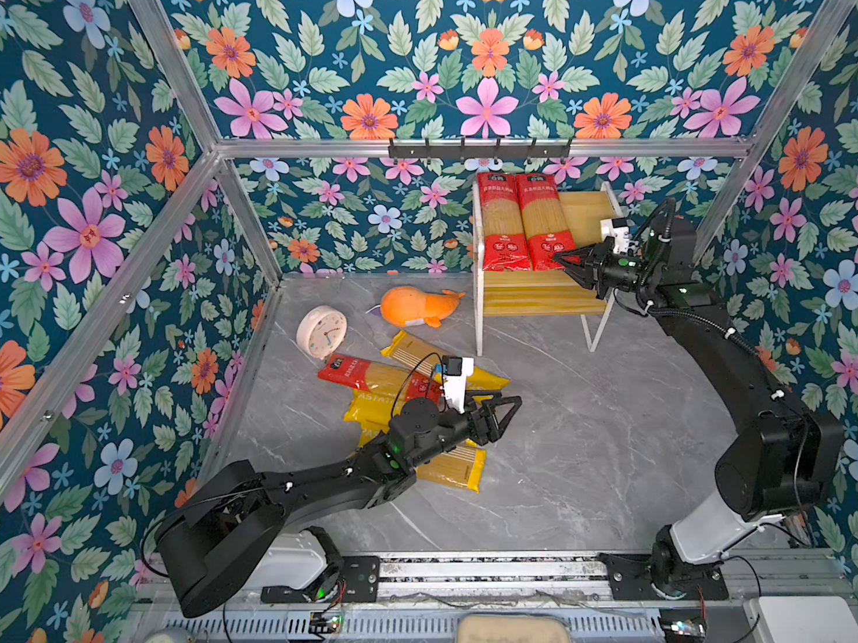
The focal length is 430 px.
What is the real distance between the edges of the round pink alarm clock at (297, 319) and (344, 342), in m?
0.139
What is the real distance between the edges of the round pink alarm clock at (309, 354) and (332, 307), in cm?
12.5
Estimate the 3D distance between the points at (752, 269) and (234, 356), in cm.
127.0
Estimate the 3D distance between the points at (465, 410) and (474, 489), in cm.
25.1
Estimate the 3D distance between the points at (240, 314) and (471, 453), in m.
0.705
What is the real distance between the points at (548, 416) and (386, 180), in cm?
67.6
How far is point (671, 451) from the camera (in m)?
0.909
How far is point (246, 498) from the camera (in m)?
0.479
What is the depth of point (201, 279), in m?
0.951
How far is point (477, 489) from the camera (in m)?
0.846
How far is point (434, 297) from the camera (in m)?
1.103
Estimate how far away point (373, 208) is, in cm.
110.1
